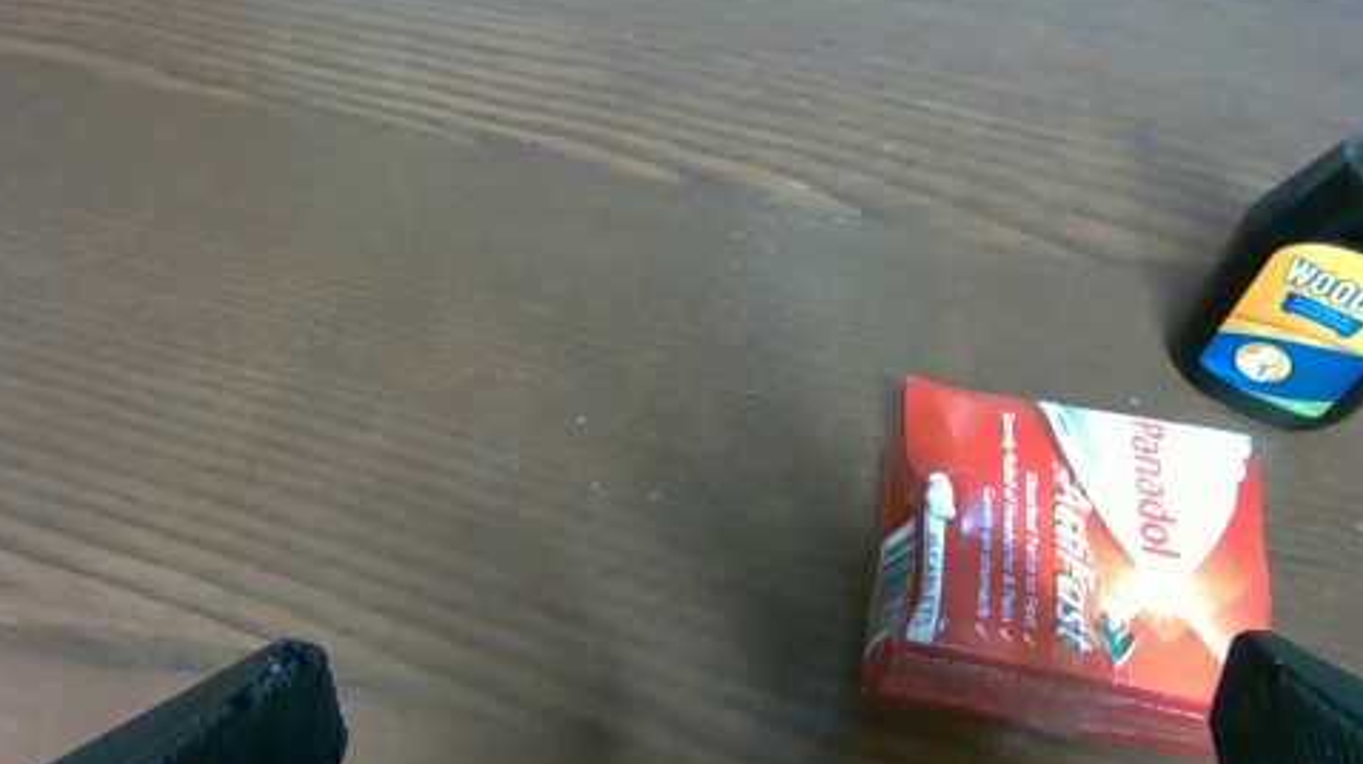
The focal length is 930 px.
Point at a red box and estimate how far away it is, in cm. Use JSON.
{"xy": [1073, 554], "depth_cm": 19.8}
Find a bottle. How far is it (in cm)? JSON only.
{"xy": [1338, 280], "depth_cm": 22.1}
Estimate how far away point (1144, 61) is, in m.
0.37
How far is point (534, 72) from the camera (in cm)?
35.0
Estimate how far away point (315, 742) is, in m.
0.09
